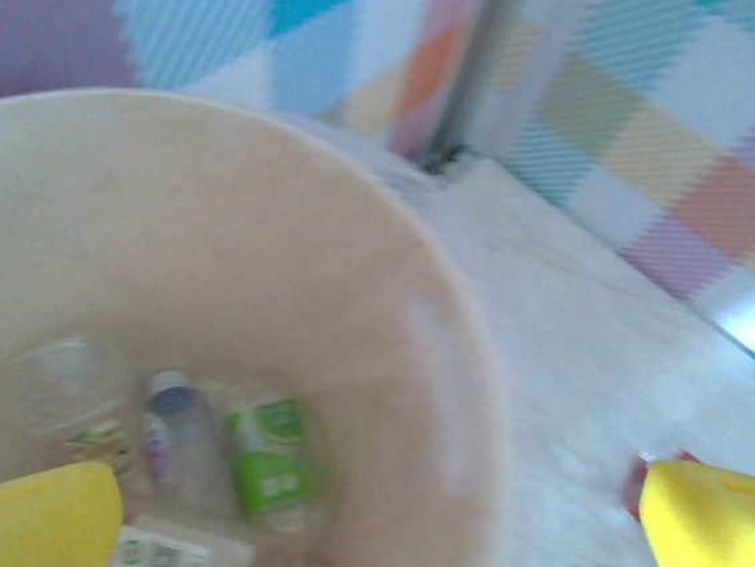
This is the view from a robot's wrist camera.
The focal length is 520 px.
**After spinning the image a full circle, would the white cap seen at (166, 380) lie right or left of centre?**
Left.

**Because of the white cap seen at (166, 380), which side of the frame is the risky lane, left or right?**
Left.

